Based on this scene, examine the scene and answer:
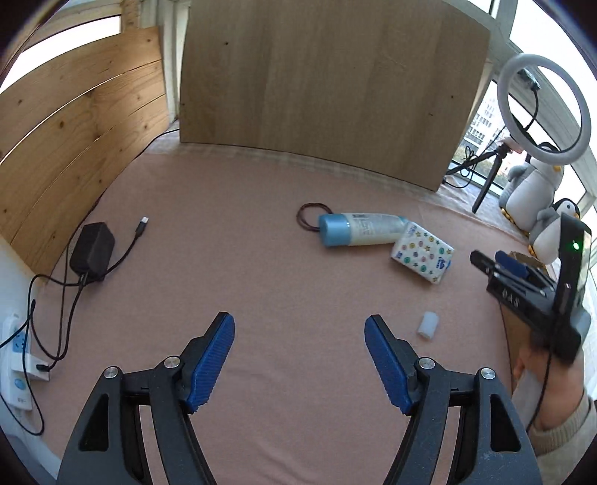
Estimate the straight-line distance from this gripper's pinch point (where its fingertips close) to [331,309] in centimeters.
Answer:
11.0

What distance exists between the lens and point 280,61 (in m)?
0.277

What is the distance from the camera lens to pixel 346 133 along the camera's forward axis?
0.359m

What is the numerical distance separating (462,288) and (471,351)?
0.319ft

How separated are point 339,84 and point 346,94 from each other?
21 mm

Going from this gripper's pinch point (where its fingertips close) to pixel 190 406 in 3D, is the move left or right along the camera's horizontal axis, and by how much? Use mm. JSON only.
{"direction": "left", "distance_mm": 36}

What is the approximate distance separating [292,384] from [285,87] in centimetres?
41.4

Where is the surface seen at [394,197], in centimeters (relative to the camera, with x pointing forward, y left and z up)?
(36.7, -16.5, 9.8)

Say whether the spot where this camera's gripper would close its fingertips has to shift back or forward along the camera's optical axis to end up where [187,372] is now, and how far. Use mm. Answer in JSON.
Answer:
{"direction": "back", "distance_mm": 65}

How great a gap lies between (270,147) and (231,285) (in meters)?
0.279

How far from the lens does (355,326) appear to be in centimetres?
22.5

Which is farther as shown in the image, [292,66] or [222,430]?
[292,66]

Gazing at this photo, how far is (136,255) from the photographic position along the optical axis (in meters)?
0.229

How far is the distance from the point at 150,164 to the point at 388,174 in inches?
17.66

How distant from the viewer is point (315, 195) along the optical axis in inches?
13.12

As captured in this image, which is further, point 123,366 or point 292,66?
point 292,66

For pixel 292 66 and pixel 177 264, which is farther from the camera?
pixel 292 66

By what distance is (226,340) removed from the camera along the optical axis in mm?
99

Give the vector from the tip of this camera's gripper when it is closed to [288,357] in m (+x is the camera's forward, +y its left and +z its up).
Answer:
(0.067, 0.010, -0.061)

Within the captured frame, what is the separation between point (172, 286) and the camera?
0.218 metres

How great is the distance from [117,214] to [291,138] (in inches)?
12.46

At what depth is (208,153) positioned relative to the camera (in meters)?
0.364

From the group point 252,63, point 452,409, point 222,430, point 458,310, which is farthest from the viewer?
point 252,63

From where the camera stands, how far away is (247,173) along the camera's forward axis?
1.121 feet

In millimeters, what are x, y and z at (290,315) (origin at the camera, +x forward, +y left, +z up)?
(223, 9, -60)

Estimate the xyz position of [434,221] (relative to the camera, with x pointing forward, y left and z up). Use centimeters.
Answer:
(34.9, -23.4, 5.6)

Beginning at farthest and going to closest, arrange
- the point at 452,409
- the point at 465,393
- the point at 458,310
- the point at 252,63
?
the point at 252,63 → the point at 458,310 → the point at 452,409 → the point at 465,393
